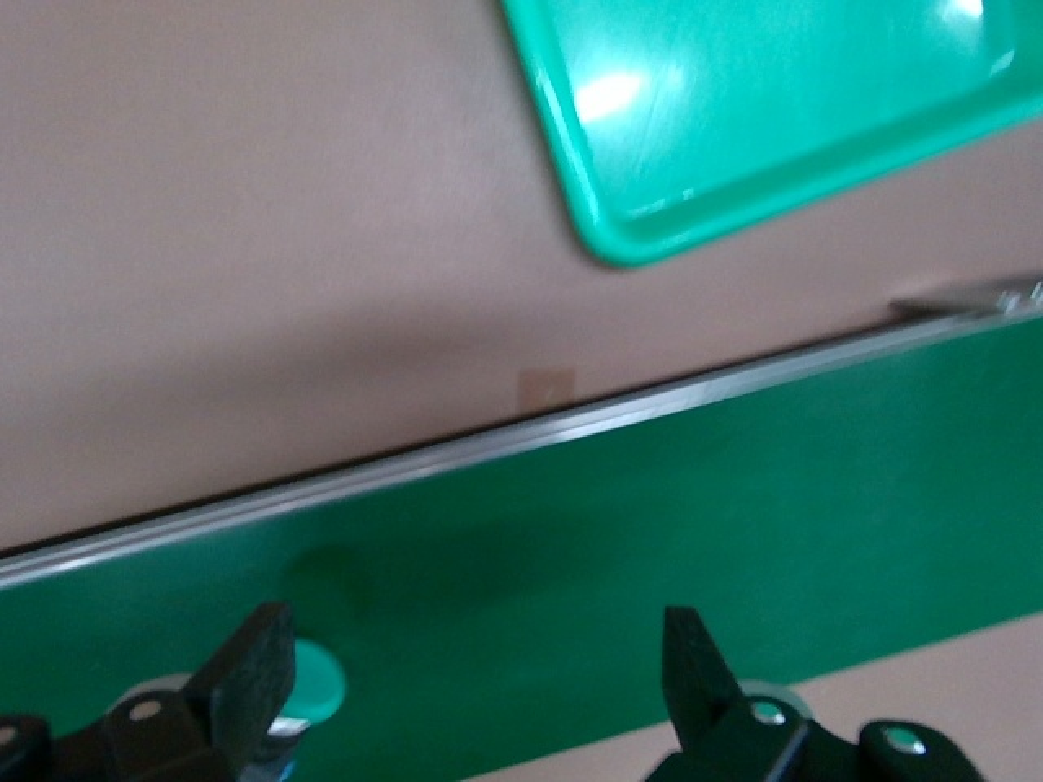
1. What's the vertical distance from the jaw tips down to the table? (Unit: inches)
6.4 inches
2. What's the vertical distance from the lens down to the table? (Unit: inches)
12.1 inches
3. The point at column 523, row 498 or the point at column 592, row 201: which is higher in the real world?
The point at column 523, row 498
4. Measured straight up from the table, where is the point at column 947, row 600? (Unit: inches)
2.8 inches
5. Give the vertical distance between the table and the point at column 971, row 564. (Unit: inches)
2.7 inches
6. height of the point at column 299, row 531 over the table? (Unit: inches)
2.8 inches
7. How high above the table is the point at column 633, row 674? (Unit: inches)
2.8 inches
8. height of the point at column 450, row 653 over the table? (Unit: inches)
2.8 inches
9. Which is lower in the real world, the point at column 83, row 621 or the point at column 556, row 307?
The point at column 556, row 307
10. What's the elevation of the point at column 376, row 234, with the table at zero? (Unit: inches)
0.0 inches
